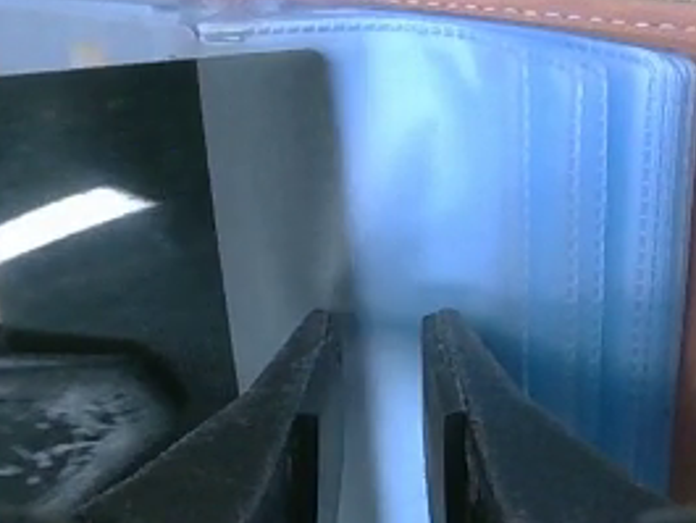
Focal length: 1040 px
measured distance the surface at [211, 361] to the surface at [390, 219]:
4cm
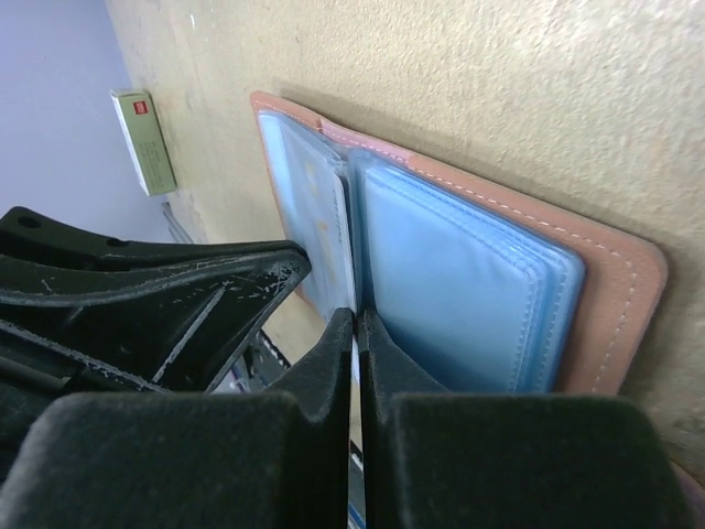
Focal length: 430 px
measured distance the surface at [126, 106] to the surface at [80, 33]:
20cm
